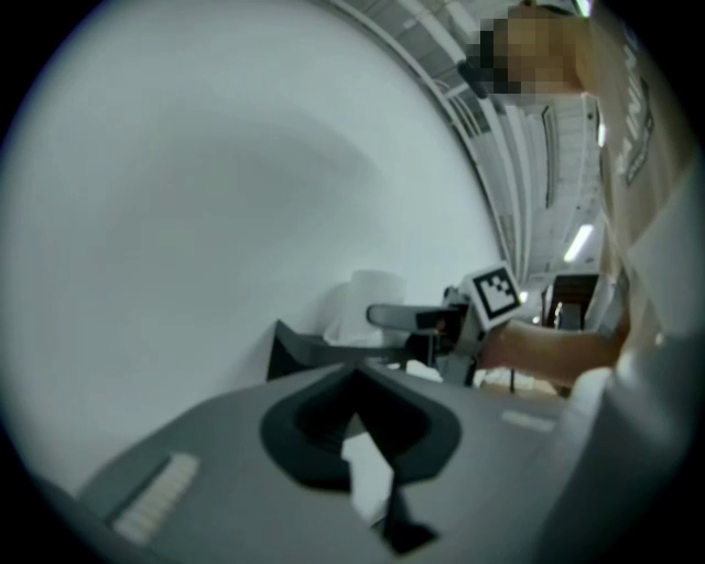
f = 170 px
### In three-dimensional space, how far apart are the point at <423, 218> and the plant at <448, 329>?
This photo doesn't show any plant.

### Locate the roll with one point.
<369, 301>

